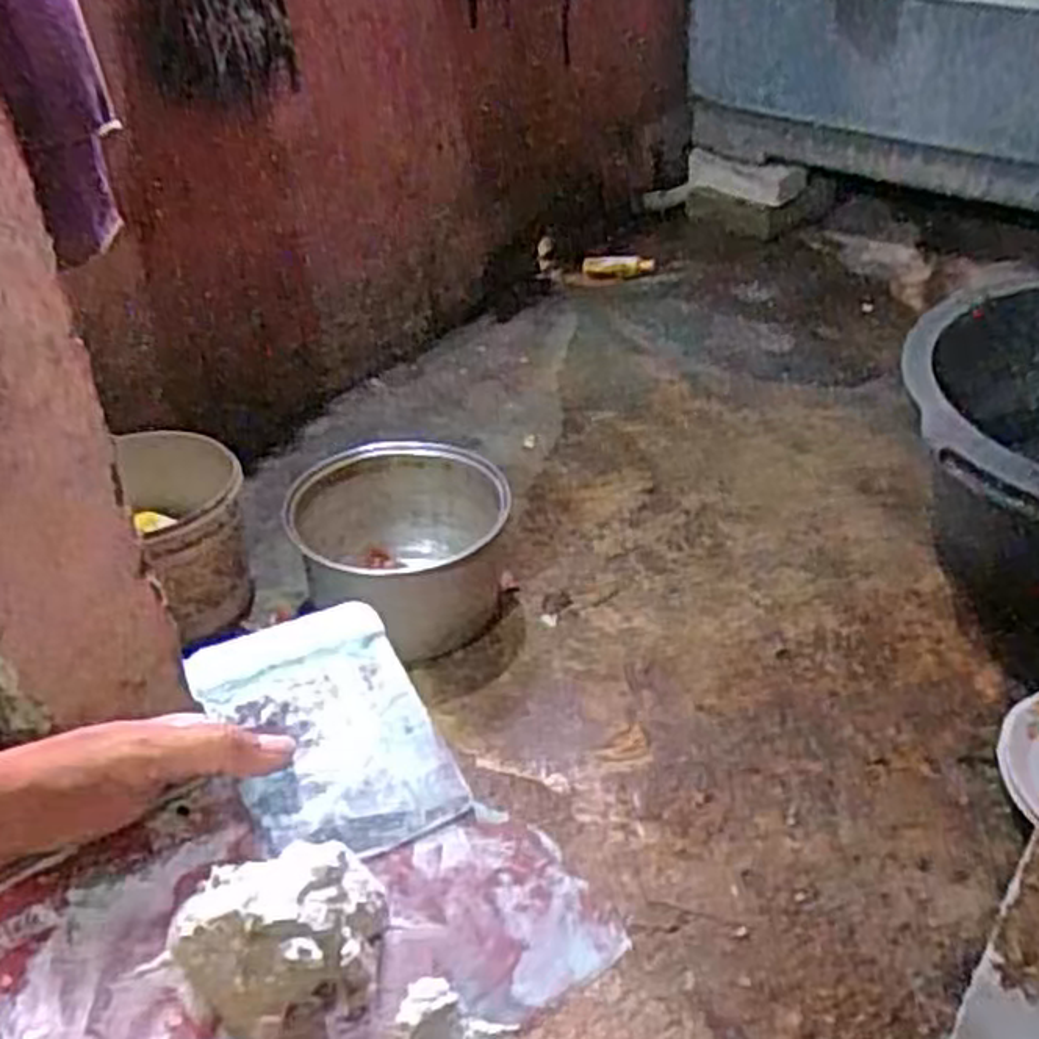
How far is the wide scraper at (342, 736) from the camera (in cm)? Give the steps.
Edges: (276, 624), (385, 852)
True size ≈ 9.9 cm
Size in the image = sqrt((385 - 276)^2 + (852 - 624)^2) = 253 px
Focal length ≈ 1060 px
Depth = focal length * true size / size in the image = 1060 * 9.9 / 253 = 41.5 cm
